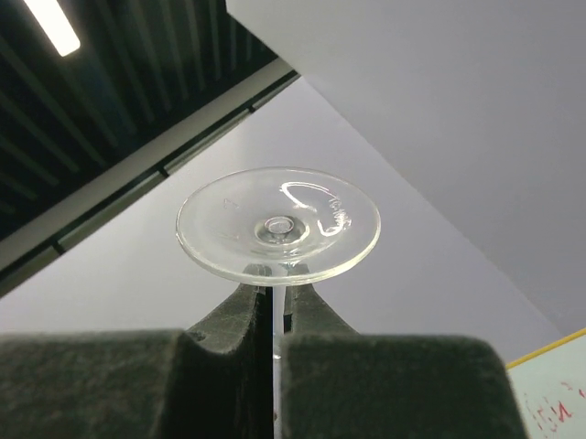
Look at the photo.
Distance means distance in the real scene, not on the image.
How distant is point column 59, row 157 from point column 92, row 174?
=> 1.1 feet
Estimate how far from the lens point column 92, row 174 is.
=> 8.3 feet
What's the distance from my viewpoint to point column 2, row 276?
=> 7.7 feet
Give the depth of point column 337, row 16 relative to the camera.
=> 2.2 feet
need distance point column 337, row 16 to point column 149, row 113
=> 7.0 feet
